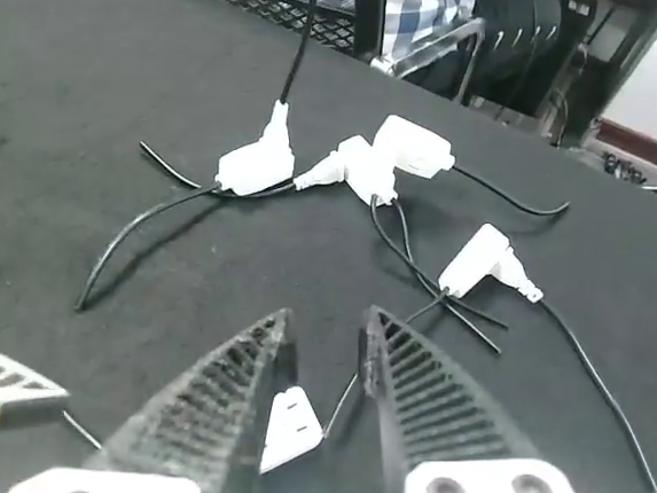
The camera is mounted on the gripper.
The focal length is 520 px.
what is the distance from camera to the spot at (641, 127) minus the distance to the spot at (492, 420)
[metres] Tell me briefly.
Answer: 1.303 meters.
what is the distance from camera to the spot at (353, 195) minus the distance to the spot at (327, 425)
[metres] Tell me briefly.
Answer: 0.096 meters.
what is the distance from camera to the spot at (589, 127) minus the distance to the spot at (447, 201)
[metres] Tell me briefly.
Answer: 1.007 meters.
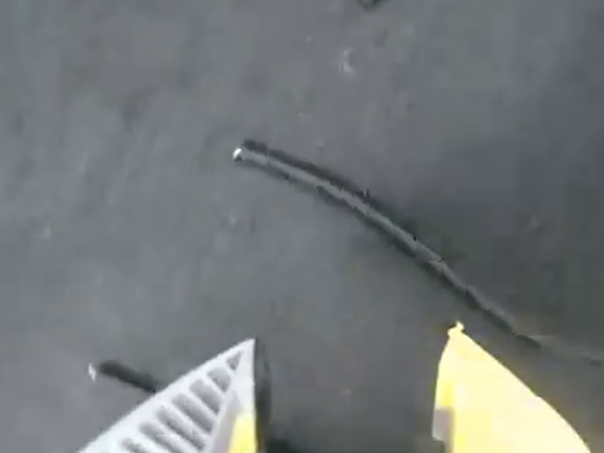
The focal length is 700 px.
what is the distance from camera to the spot at (579, 332) minus the distance to the spot at (148, 87)
[metres] Tell me briefly.
Answer: 0.028 meters.
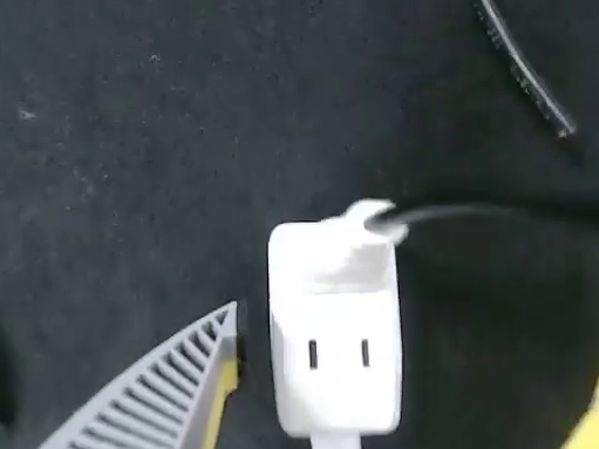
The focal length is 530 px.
what is the distance from camera to the spot at (400, 21) minus the distance to the spot at (304, 443)
[metres] Tell me briefly.
Answer: 0.021 meters.
